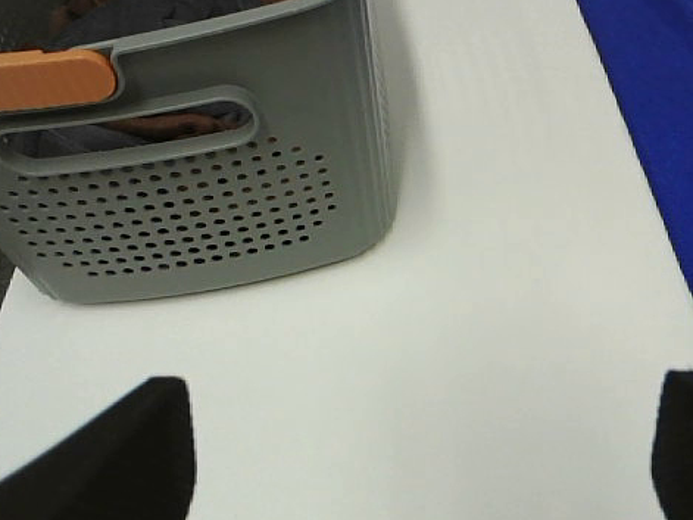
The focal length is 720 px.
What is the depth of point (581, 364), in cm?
40.3
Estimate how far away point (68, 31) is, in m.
0.538
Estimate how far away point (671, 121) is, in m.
0.522
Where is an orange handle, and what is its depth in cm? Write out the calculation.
Location: (28, 80)
Edge pixels: (32, 50), (37, 108)
Size in pixels = √((37 - 32)² + (108 - 50)²) = 58 px
Actual size ≈ 2.5 cm
Depth = focal length · actual size / size in pixels = 720 · 2.5 / 58 = 31.0 cm
